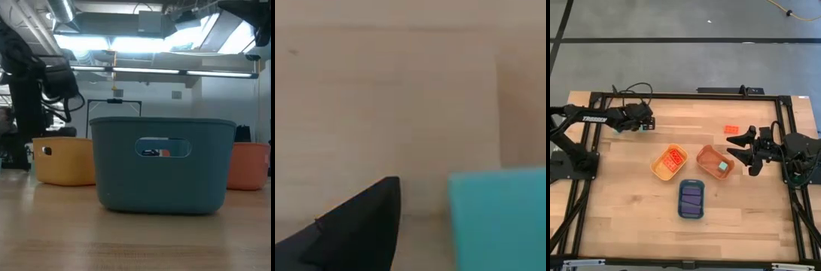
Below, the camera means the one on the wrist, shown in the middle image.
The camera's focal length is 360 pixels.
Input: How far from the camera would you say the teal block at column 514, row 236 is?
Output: approximately 0.099 metres
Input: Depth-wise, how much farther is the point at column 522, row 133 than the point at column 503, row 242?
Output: approximately 0.035 metres
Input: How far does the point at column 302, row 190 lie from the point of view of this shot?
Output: approximately 0.132 metres
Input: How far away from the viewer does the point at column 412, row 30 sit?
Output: approximately 0.138 metres
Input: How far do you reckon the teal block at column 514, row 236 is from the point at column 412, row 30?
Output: approximately 0.084 metres
